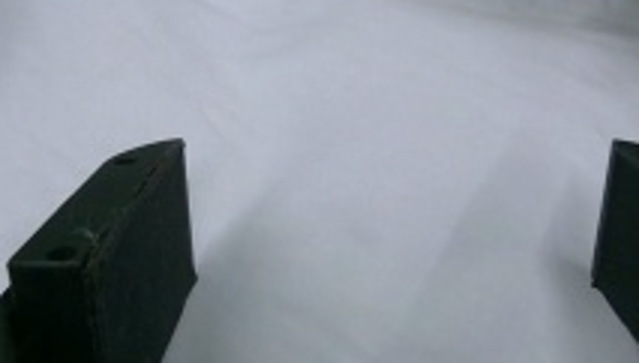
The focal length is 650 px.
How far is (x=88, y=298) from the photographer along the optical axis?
0.228 ft

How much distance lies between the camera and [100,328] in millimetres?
71

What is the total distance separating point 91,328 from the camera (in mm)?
71

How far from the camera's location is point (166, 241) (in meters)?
0.094

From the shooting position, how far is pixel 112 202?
8.2 centimetres

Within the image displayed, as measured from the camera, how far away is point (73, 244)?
2.84 inches

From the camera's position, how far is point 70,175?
13.5 cm

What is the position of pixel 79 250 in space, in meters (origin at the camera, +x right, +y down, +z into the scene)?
(-0.026, 0.007, 0.071)

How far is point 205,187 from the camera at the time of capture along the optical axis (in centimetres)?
12.9

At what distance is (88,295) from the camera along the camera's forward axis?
0.228 ft
